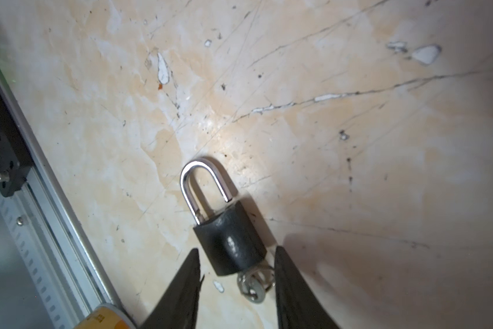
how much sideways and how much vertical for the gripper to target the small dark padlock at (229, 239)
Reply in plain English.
The sideways and vertical offset from the gripper's axis to the small dark padlock is 0.1 cm left and 0.8 cm up.
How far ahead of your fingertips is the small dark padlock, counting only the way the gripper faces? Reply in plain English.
Only counting the approach direction, the small dark padlock is forward of the fingertip plane by 0.5 cm.
